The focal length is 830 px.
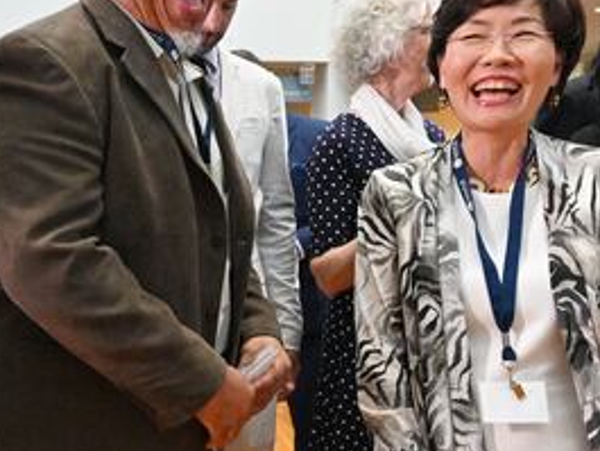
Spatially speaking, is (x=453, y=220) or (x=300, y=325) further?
(x=300, y=325)

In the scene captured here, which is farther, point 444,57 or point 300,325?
point 300,325

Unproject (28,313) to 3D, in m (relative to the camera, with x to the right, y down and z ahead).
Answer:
(-0.38, 0.12, 1.13)

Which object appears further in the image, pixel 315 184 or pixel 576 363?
pixel 315 184

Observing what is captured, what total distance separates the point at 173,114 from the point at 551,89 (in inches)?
28.2

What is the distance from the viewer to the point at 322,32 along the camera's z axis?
11141mm

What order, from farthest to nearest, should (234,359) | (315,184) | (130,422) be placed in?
(315,184)
(234,359)
(130,422)

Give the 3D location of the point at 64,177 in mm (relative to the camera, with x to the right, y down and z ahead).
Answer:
(-318, -64, 1098)

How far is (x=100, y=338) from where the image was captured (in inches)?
43.3

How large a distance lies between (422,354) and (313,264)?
587 mm

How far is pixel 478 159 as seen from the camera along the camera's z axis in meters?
1.47

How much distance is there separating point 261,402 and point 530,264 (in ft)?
1.61

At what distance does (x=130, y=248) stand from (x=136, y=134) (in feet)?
0.55

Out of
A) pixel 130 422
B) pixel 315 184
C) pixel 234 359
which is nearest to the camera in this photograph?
pixel 130 422

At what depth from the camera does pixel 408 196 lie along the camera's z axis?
1.41m

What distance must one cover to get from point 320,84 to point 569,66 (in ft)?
32.7

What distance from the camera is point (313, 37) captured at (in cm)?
1110

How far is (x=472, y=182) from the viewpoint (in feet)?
4.82

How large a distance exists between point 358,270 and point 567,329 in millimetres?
342

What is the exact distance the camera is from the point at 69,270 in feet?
3.53

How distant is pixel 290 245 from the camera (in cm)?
209

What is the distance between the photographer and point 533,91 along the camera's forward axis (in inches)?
55.4

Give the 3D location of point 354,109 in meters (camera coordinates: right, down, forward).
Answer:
(0.13, -0.28, 2.04)
